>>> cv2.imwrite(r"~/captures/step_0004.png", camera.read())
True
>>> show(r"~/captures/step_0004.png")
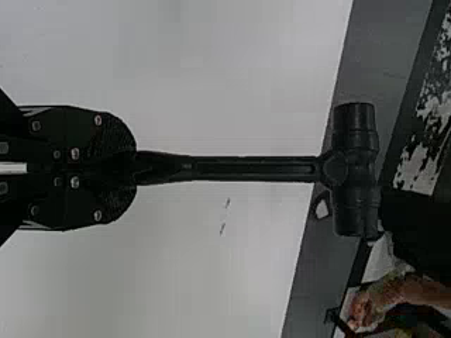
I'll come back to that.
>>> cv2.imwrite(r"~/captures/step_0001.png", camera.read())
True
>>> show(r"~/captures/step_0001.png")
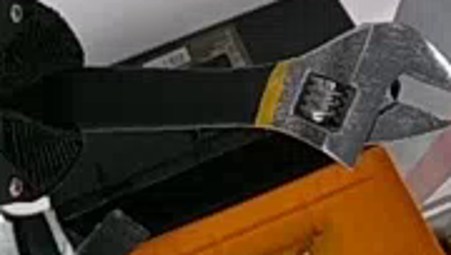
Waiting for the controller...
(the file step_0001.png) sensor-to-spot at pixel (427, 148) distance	446.4cm
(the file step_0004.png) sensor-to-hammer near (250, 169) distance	17.8cm
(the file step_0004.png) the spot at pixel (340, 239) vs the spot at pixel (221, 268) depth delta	120.7cm
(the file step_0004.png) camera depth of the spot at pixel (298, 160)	17.5cm
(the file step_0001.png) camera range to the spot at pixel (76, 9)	48.7cm
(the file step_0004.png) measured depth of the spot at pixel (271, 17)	35.2cm
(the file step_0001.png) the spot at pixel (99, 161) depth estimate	52.3cm
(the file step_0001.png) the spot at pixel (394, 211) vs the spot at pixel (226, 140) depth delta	16.0cm
